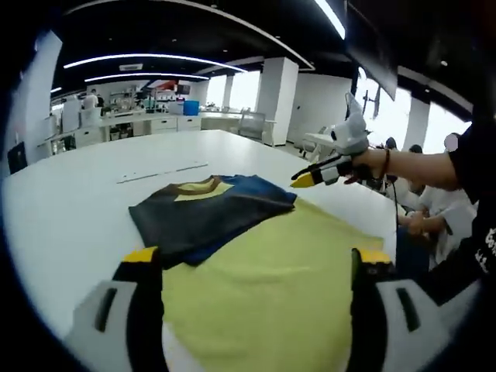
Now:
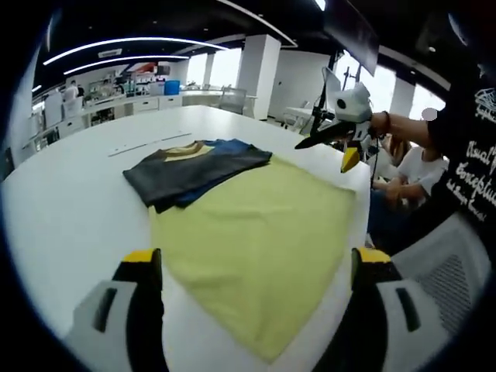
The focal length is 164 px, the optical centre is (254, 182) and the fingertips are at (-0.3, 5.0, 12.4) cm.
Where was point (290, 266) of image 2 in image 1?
[308, 339]
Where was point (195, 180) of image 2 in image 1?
[209, 232]
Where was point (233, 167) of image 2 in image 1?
[253, 216]
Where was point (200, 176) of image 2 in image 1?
[215, 226]
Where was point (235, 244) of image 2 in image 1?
[251, 316]
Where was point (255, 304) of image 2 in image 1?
out of view
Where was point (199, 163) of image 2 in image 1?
[214, 207]
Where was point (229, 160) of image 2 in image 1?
[248, 205]
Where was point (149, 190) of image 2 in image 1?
[155, 239]
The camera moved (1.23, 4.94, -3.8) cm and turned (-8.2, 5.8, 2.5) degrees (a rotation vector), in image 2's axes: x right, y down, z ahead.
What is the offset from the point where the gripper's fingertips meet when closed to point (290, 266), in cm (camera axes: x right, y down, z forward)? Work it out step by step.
Same point in image 1: (308, 339)
Lens distortion: too large to triangulate
Depth ≈ 17.6 cm
Right of the camera ≈ 4.3 cm
Down from the camera ≈ 10.1 cm
Offset = (right, down, depth) - fingertips = (4.3, 10.1, 17.6) - (-0.3, 5.0, 12.4) = (4.6, 5.1, 5.2) cm
Would closing now pinch that exact spot? no
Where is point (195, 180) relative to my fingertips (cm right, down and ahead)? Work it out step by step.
Same point in image 1: (209, 232)
Lens distortion: too large to triangulate
Depth ≈ 28.0 cm
Right of the camera ≈ -10.6 cm
Down from the camera ≈ -0.4 cm
Offset = (right, down, depth) - fingertips = (-10.6, -0.4, 28.0) - (-0.3, 5.0, 12.4) = (-10.3, -5.4, 15.6) cm
Would closing now pinch that exact spot? no
